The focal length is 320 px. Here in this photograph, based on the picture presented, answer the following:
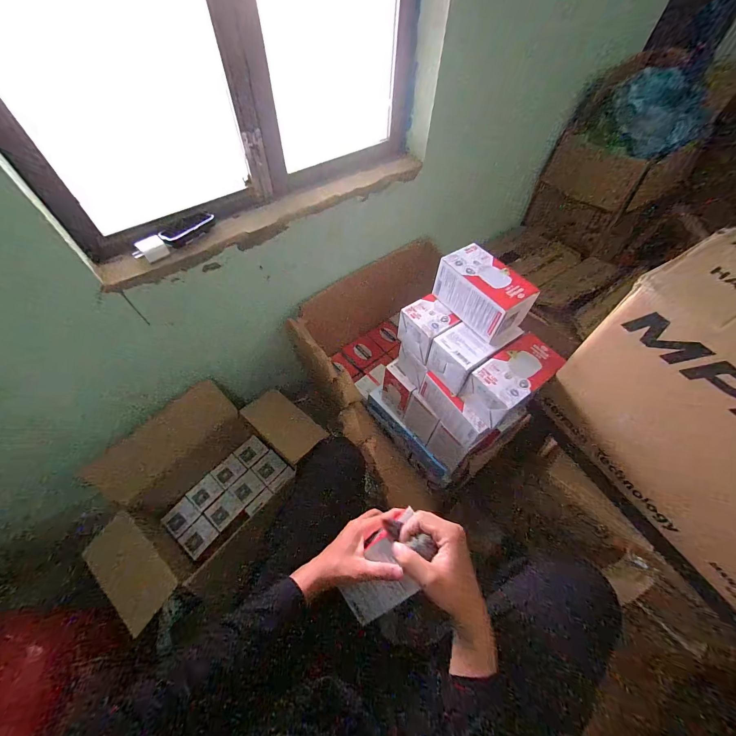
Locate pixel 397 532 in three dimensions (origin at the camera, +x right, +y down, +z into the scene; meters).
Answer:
(0.038, 0.209, 0.412)

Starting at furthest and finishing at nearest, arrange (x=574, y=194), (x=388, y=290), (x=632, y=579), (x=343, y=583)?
(x=574, y=194), (x=388, y=290), (x=632, y=579), (x=343, y=583)

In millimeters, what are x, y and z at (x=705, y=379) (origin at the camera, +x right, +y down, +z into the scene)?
(370, 13, 355)

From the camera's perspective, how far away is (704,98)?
1.101 meters

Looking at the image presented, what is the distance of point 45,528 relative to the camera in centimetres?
64.0

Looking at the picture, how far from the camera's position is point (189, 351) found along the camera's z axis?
842mm

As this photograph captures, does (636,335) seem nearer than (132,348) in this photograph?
Yes

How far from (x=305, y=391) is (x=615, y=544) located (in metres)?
0.810

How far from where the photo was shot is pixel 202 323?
2.659ft

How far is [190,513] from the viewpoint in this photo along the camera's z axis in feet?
3.087

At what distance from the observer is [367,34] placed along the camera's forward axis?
0.731m

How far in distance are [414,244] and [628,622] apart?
1.126m

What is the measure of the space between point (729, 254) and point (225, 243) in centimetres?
80.7

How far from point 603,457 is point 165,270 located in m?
0.864

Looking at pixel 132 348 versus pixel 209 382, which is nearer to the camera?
pixel 132 348

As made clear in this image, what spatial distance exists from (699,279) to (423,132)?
766 millimetres

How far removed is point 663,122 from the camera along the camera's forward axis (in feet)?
3.734

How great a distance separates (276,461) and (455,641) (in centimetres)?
74.6

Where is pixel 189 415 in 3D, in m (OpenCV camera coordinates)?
(-0.515, 0.137, 0.932)

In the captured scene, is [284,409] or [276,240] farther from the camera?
[284,409]

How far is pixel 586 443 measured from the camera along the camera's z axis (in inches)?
21.23

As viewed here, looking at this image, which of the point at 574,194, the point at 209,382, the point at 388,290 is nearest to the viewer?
the point at 209,382

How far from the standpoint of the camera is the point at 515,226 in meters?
1.608
